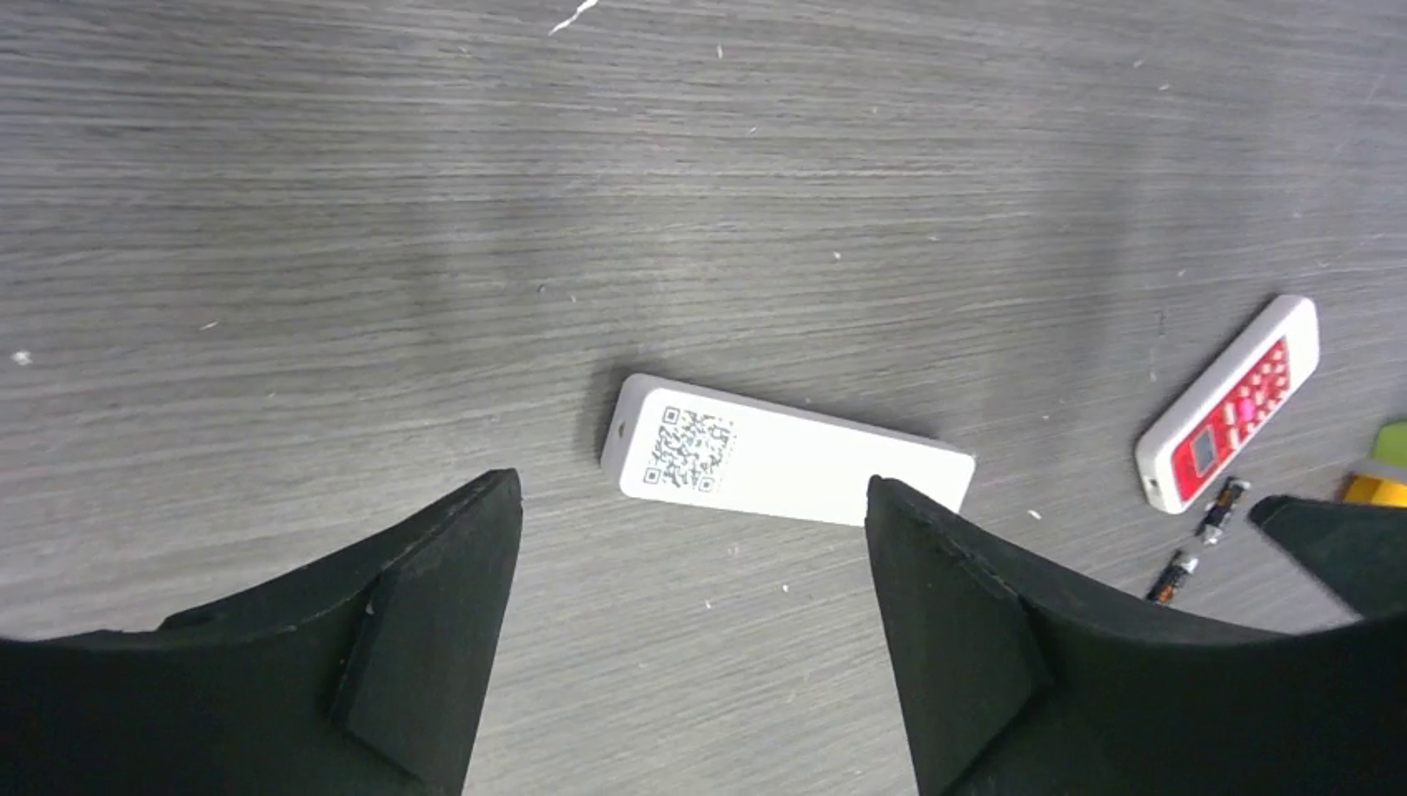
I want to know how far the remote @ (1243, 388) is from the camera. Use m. It's roughly 0.370 m from the lens.
